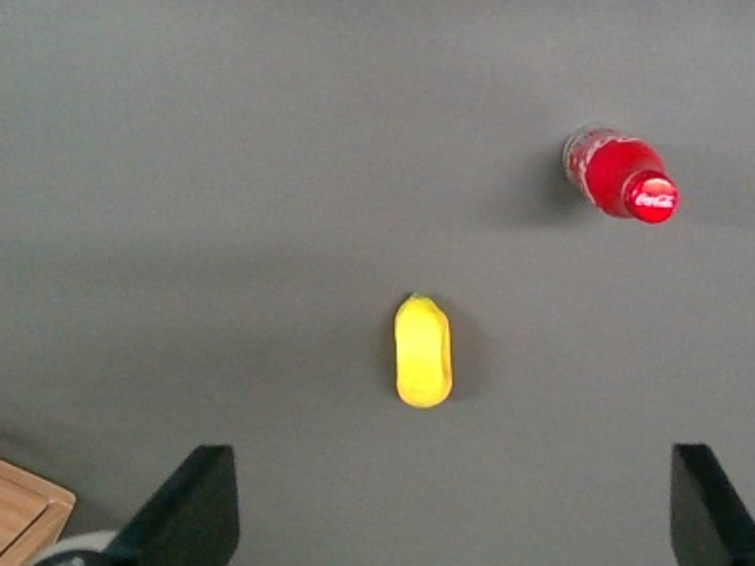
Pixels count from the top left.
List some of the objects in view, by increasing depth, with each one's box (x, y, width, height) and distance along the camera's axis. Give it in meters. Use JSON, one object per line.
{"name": "red Coca-Cola bottle", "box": [563, 127, 117, 97], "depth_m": 0.467}
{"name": "yellow block", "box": [395, 295, 57, 114], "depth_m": 0.572}

